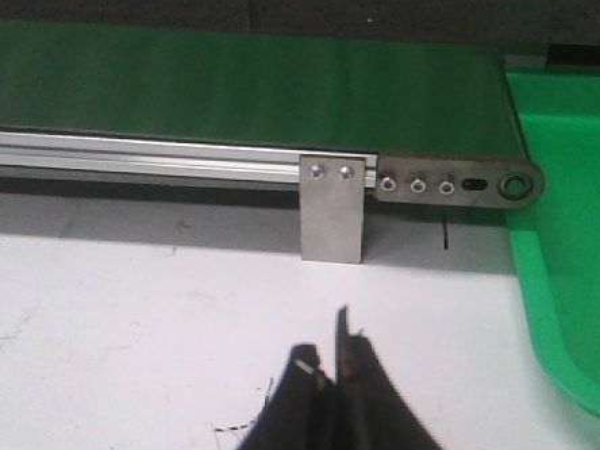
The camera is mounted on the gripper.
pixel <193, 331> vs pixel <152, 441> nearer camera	pixel <152, 441>
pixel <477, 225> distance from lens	0.395m
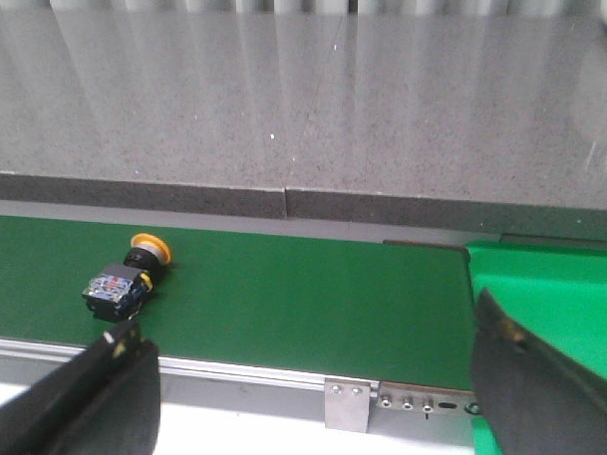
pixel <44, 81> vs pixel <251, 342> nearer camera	pixel <251, 342>
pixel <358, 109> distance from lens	0.640m
